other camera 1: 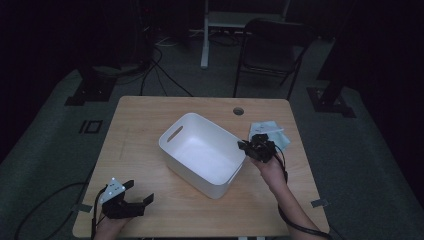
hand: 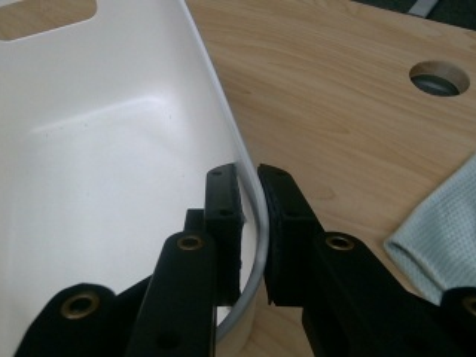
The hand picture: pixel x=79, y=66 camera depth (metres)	0.26
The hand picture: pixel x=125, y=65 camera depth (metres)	0.26
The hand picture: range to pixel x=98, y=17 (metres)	0.24
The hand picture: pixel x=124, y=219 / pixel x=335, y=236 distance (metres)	0.19
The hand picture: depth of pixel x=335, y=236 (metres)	0.07
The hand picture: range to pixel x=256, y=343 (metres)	0.20
